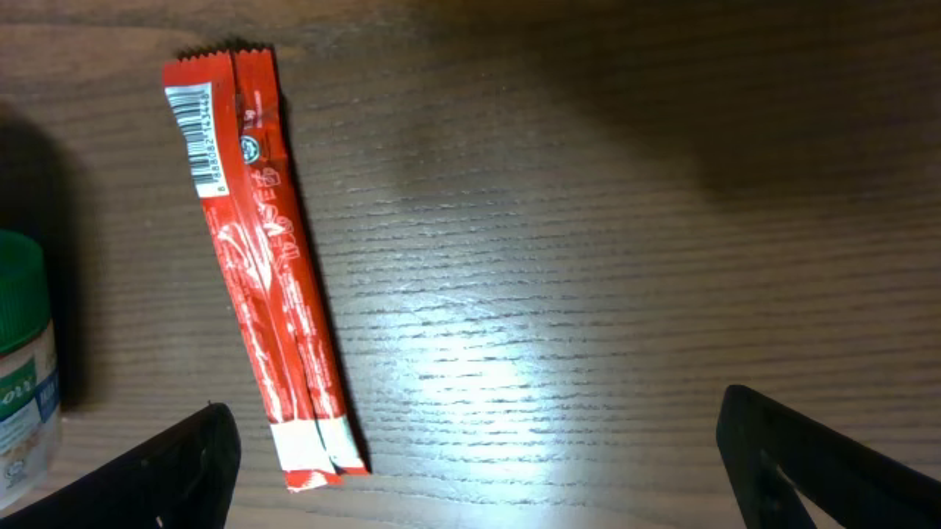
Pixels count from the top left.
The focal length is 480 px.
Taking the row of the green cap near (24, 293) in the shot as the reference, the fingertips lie below it.
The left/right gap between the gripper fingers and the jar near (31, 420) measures 6 inches left.
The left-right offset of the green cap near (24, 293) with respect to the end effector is 6 inches left.
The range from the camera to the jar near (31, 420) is 6 inches.
